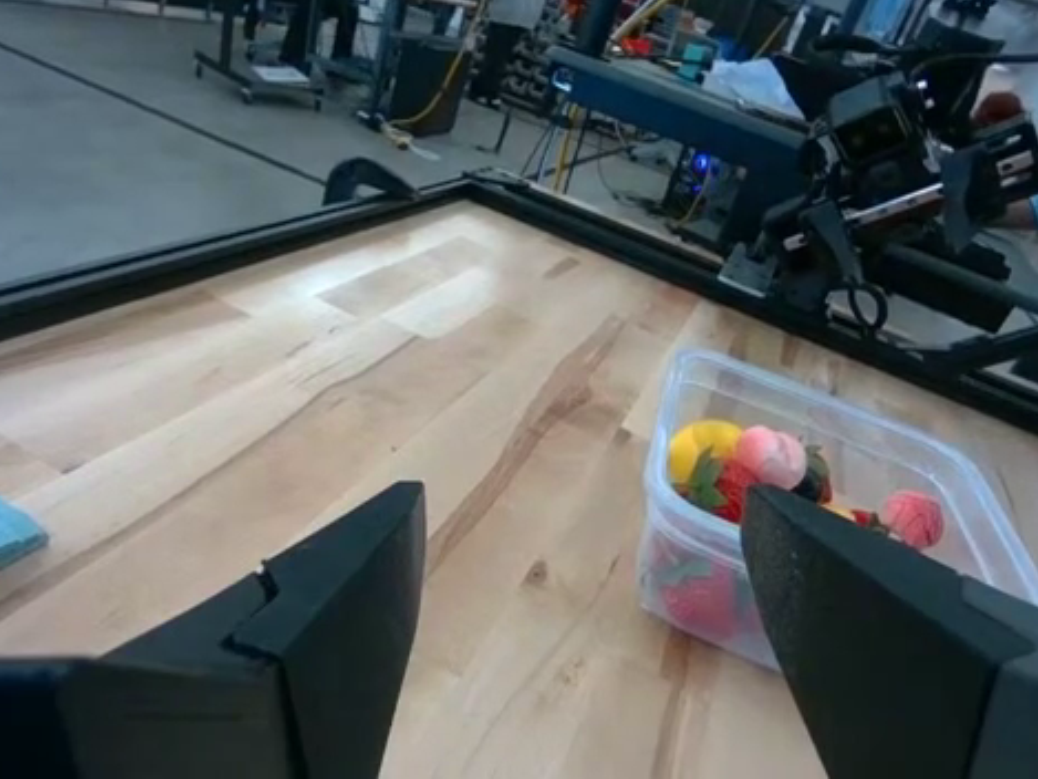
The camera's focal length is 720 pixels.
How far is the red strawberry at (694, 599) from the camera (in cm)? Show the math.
Actual size: about 3.1 cm
Opposite edges: (662, 599), (735, 599)
Size in pixels = 735 - 662 = 73 px
Distance = focal length * actual size / size in pixels = 720 * 3.1 / 73 = 30.6 cm
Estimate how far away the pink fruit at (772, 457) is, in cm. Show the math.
Actual size: about 3.2 cm
Opposite edges: (737, 444), (805, 470)
Size in pixels = sqrt((805 - 737)^2 + (470 - 444)^2) = 73 px
Distance = focal length * actual size / size in pixels = 720 * 3.2 / 73 = 31.6 cm
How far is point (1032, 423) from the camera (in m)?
0.703
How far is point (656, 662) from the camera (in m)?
0.303
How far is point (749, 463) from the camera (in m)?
0.331
